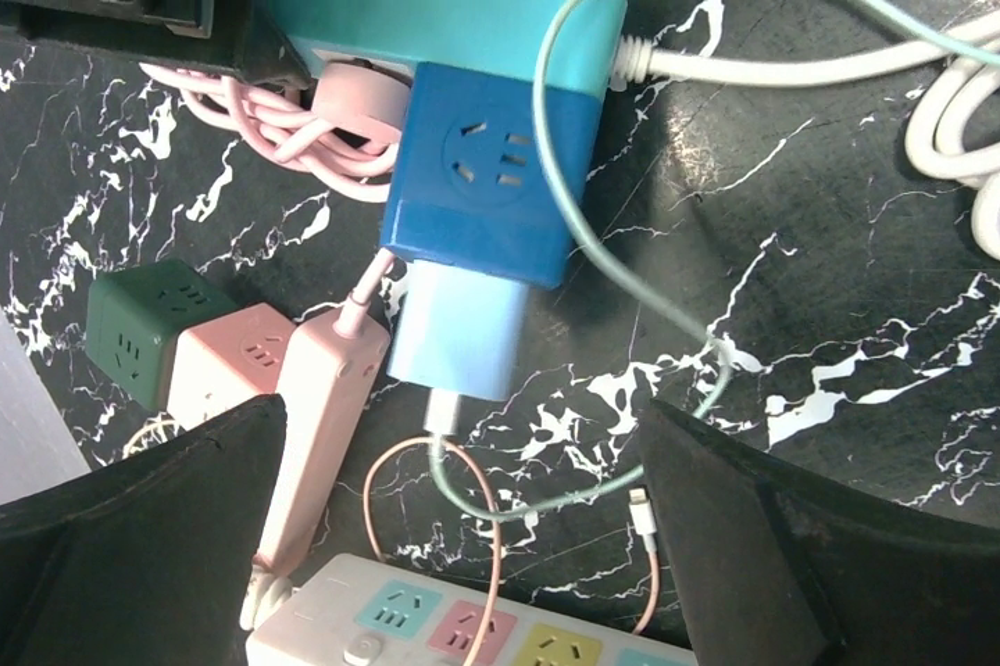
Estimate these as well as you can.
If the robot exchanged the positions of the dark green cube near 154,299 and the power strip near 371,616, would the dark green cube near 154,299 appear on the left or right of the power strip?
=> right
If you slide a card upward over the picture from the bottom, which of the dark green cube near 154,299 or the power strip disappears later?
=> the dark green cube
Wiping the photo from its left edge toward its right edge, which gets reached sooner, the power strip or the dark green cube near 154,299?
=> the dark green cube
